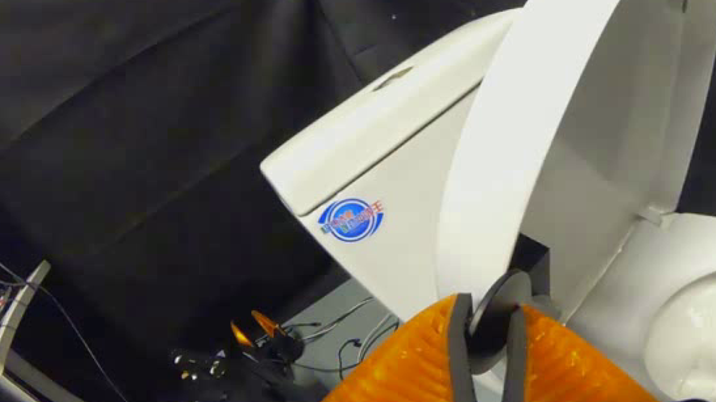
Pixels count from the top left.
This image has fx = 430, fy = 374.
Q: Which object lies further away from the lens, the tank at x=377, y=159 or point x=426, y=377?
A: The tank at x=377, y=159
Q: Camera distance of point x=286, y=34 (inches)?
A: 45.6 inches
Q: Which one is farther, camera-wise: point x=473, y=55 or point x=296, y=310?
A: Point x=296, y=310
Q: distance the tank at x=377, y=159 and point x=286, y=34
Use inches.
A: 37.8 inches
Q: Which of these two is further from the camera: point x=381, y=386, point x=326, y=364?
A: Point x=326, y=364
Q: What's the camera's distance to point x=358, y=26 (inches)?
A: 46.2 inches
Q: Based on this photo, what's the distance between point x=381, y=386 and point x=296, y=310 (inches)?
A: 53.2 inches
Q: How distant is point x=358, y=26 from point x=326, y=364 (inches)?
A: 44.0 inches
